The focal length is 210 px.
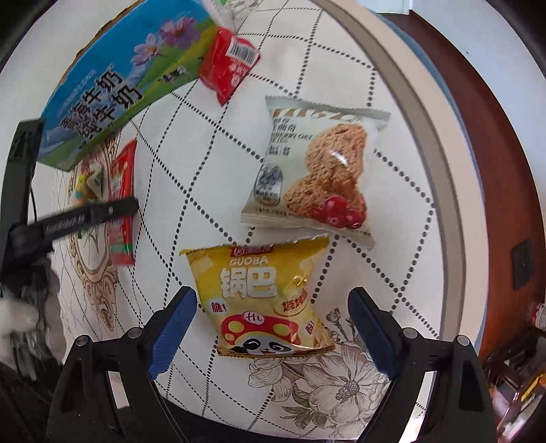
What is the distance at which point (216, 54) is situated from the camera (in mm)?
124

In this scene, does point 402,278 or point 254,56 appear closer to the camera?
point 402,278

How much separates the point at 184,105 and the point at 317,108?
0.445ft

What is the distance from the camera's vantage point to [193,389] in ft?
0.57

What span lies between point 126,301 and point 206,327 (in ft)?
0.41

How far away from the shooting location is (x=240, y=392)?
0.16 meters

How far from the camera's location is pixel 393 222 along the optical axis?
0.12m

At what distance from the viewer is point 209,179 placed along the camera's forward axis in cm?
15.7

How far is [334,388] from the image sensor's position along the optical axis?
134 millimetres

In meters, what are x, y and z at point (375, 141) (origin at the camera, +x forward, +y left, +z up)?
(0.118, -0.069, 0.060)

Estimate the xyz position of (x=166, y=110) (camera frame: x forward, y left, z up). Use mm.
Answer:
(176, 110, 129)

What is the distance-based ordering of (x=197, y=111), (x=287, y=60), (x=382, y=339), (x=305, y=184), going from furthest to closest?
(x=197, y=111) → (x=287, y=60) → (x=305, y=184) → (x=382, y=339)

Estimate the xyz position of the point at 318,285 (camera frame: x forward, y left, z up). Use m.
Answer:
(0.140, -0.033, -0.037)

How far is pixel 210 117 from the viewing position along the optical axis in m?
0.16

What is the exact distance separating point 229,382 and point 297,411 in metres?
0.07

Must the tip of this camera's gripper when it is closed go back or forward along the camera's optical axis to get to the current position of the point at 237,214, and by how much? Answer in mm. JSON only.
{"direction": "forward", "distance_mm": 22}

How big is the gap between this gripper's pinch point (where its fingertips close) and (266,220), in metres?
0.04

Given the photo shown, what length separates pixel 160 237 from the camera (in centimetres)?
16.9

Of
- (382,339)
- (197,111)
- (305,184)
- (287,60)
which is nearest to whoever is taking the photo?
(382,339)

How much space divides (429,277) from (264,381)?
0.16 metres

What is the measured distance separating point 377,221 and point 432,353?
0.297ft

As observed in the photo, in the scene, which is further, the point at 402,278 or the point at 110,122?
the point at 110,122

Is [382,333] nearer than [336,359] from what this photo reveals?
Yes

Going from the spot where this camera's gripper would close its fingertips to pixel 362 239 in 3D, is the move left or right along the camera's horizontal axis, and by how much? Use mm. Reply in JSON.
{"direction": "right", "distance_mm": 55}

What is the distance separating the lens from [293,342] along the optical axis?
0.356 feet

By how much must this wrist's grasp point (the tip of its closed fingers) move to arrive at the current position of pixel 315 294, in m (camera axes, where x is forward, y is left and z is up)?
(0.011, -0.030, -0.008)

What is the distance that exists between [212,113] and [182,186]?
70mm
